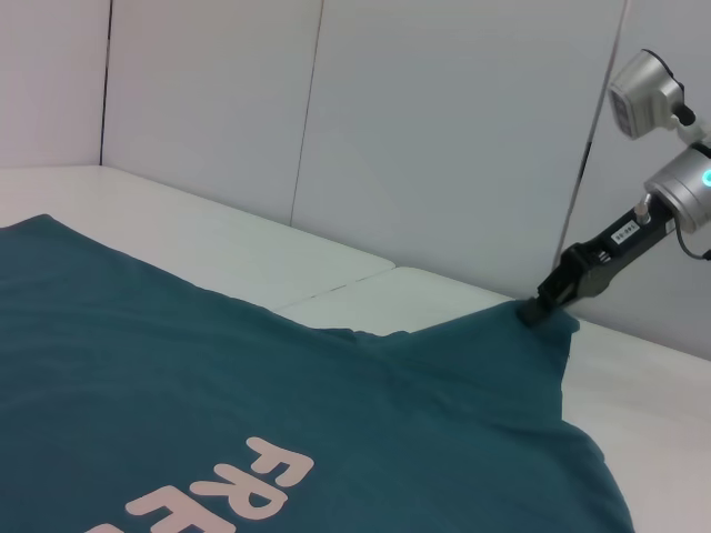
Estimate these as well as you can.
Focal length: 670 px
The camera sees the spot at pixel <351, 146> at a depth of 37.4 in.
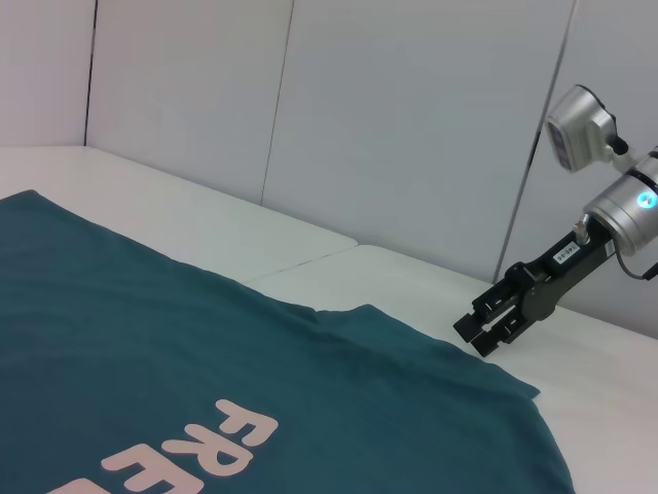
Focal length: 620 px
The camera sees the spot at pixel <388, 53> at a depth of 34.5 in.
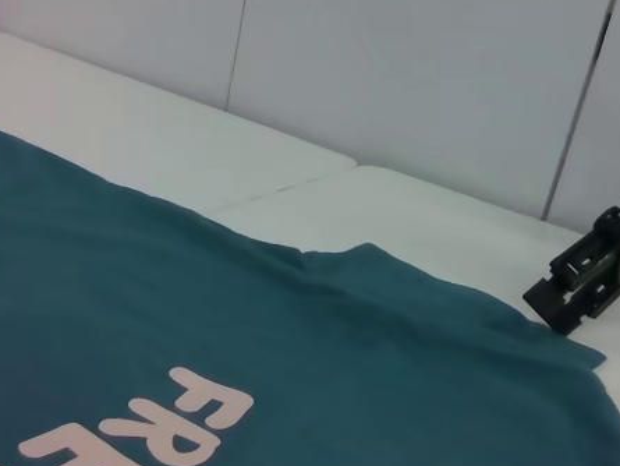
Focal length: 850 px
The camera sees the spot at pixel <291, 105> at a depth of 38.1 in.
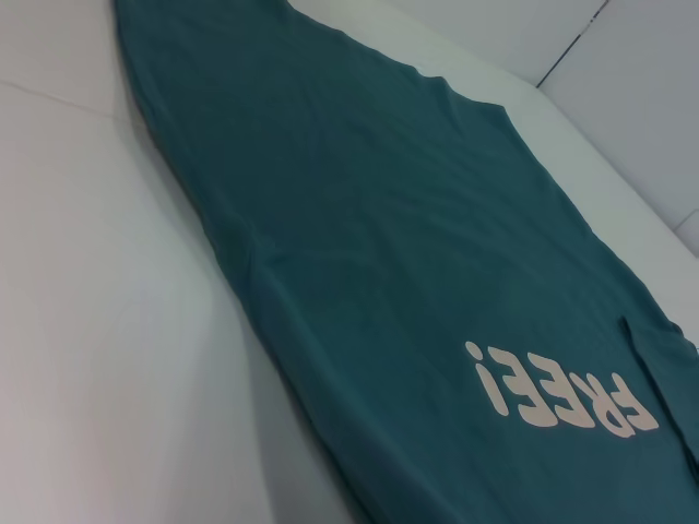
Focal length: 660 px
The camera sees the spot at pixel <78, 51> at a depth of 15.7 in.
